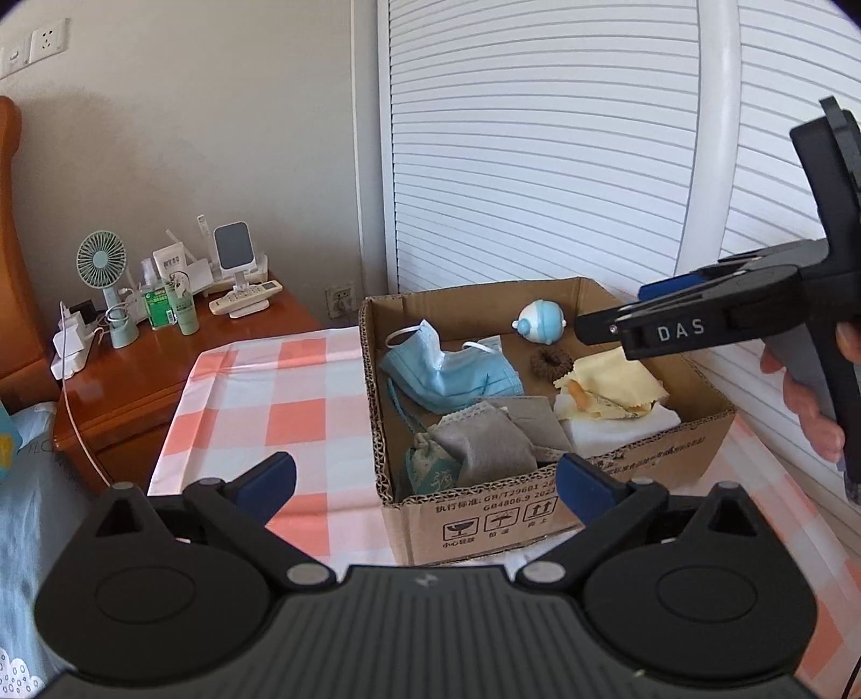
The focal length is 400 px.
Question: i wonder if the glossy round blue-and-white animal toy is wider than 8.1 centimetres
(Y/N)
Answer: N.

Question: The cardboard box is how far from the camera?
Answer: 20.6 centimetres.

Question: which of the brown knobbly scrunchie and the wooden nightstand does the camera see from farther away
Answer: The wooden nightstand.

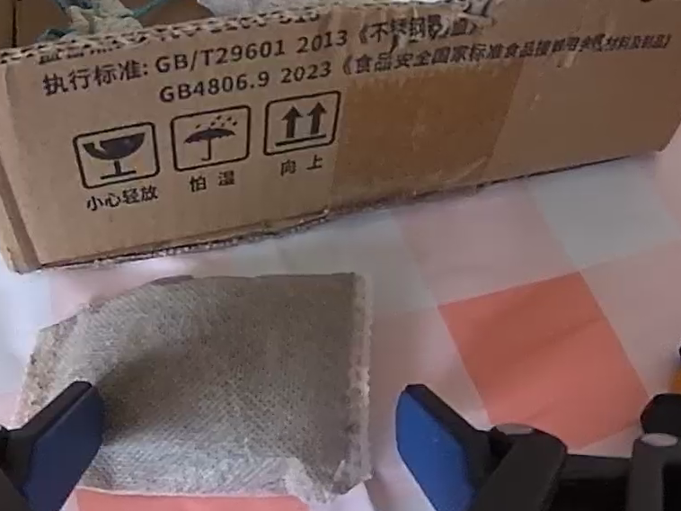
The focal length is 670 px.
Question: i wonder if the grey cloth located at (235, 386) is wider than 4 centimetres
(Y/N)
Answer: Y.

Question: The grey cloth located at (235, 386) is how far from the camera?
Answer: 15.0 centimetres.

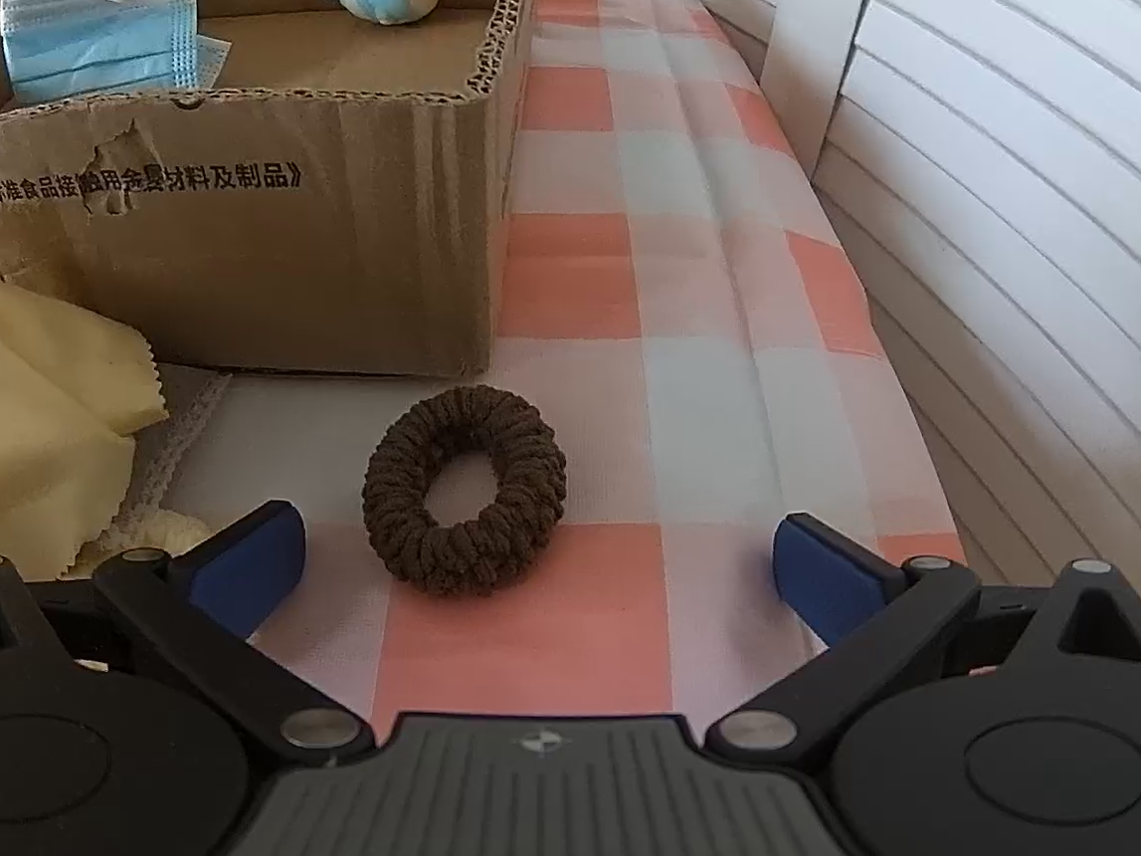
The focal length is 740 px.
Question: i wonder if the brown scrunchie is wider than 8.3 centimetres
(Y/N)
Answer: N.

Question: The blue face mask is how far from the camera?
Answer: 23.1 centimetres.

